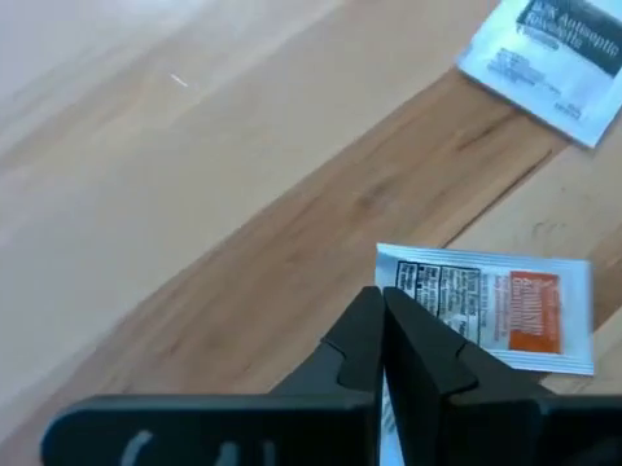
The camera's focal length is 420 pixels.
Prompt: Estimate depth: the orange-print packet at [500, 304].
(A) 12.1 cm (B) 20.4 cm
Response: (A)

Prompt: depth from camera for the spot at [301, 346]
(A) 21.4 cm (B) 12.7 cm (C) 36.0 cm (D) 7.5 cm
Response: (B)

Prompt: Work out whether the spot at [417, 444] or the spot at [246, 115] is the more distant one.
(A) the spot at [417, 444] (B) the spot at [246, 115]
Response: (B)

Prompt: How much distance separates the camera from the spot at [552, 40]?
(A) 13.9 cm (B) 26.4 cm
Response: (A)

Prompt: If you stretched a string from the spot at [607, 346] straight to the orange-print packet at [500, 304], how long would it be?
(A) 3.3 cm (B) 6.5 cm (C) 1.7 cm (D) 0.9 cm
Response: (A)

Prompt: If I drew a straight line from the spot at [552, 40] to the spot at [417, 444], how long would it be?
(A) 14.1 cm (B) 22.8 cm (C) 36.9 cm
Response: (A)

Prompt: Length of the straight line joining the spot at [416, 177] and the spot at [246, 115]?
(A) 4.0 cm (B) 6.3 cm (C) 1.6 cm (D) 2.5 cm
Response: (B)

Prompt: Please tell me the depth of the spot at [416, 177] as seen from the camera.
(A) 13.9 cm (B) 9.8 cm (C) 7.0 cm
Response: (A)

